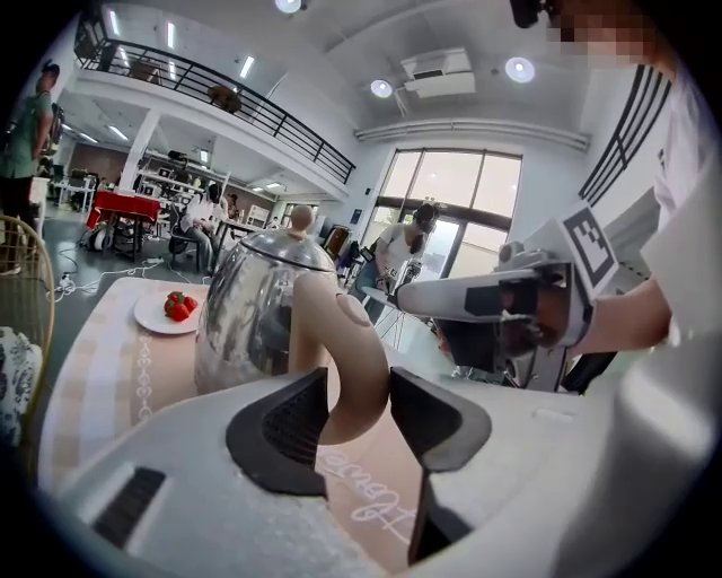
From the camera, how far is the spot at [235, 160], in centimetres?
Around 356.6 centimetres.
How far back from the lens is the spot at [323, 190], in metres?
Around 4.541 metres.
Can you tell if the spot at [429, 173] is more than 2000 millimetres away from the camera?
Yes.
